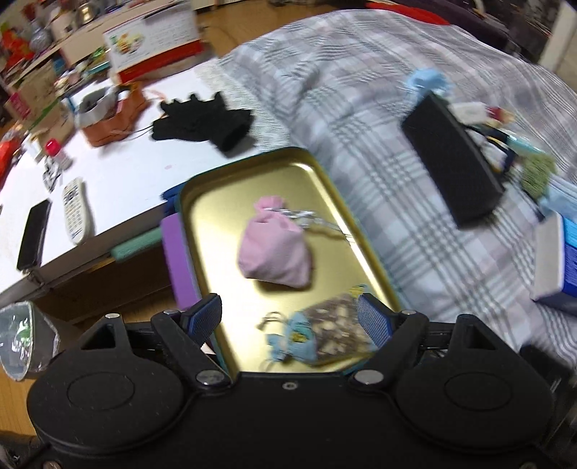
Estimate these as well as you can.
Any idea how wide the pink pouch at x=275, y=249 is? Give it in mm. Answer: Just about 79 millimeters.
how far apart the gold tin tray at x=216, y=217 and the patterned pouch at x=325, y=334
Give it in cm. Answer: I get 20.3 centimeters.
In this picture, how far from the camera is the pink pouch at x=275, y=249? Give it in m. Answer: Estimated at 0.273 meters.
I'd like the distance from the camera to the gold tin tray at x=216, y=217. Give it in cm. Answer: Roughly 34.6 centimeters.
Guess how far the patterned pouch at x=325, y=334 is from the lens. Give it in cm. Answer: Estimated at 24.7 centimeters.
